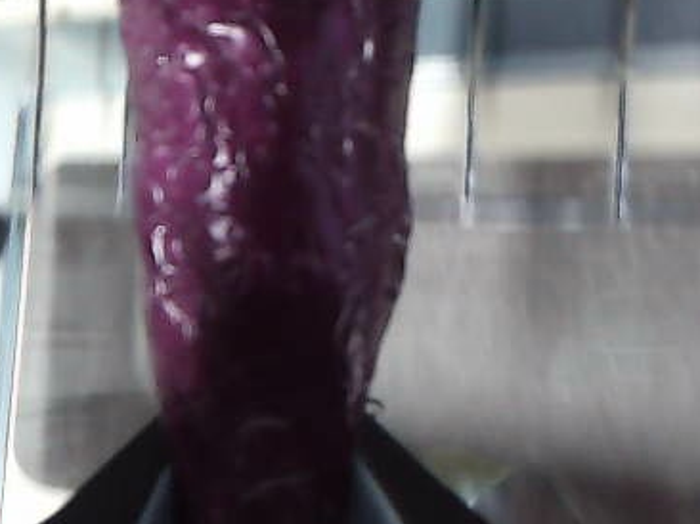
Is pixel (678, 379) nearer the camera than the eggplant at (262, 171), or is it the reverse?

eggplant at (262, 171)

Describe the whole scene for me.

A glossy, dark purple object that looks like an eggplant fills the middle of the view, close to the camera, with dark gripper fingers on either side at the bottom. Behind it are thin metal wires and a blurry grey surface with a rounded corner. A small yellowish patch shows near the bottom, but it is too blurred to identify.

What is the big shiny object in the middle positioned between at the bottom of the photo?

The dark gripper fingers

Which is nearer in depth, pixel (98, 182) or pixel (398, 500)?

pixel (398, 500)

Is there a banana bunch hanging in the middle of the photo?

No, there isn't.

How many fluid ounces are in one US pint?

16 US fluid ounces

